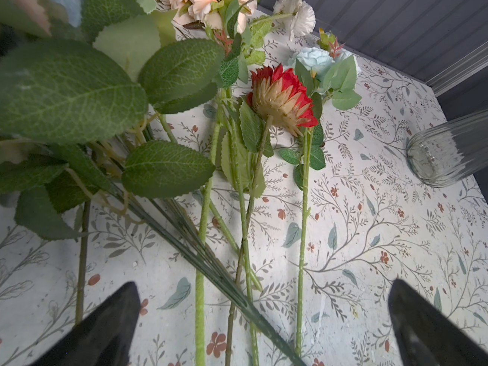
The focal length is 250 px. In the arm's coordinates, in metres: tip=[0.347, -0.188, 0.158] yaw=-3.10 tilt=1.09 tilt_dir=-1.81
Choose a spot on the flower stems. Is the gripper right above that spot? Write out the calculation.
Flower stems: at (245, 237)
Where the gripper would land: (173, 307)
Error right in the picture ≈ 0.050 m
Error up in the picture ≈ 0.052 m
Picture right, in the arm's axes = (cos(yaw), sin(yaw)) = (cos(-3.10), sin(-3.10)) = (-0.999, -0.042)
Picture up, in the arm's axes = (-sin(yaw), cos(yaw)) = (0.042, -0.999)
Move = error right × picture right + error up × picture up = 0.050 × (-0.999, -0.042) + 0.052 × (0.042, -0.999) = (-0.048, -0.054) m
Goal = tip + move = (0.347, -0.188) + (-0.048, -0.054) = (0.299, -0.242) m
Distance to move = √((-0.048)² + (-0.054)²) = 0.072 m
Lined up (within 0.02 m)? 0.072 ≥ 0.02, so no
